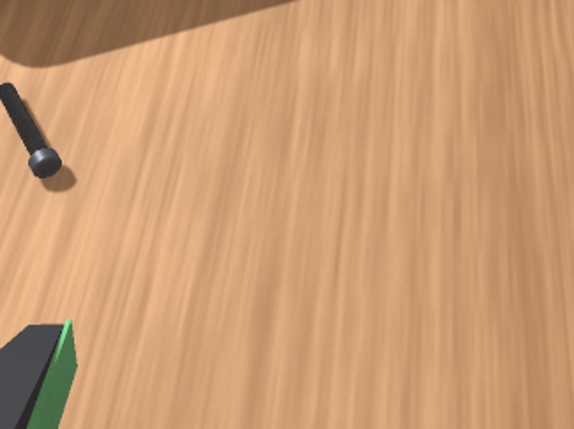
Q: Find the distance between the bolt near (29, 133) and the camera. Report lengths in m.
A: It's about 0.253 meters away.
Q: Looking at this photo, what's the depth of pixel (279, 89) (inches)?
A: It's 10.7 inches away.
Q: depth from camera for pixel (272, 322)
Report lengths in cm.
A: Around 22.9 centimeters.
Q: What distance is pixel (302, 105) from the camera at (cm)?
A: Maybe 26.8 centimeters.
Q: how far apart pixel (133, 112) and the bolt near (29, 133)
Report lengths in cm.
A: ~3.4 centimeters
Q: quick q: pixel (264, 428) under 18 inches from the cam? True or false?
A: True.
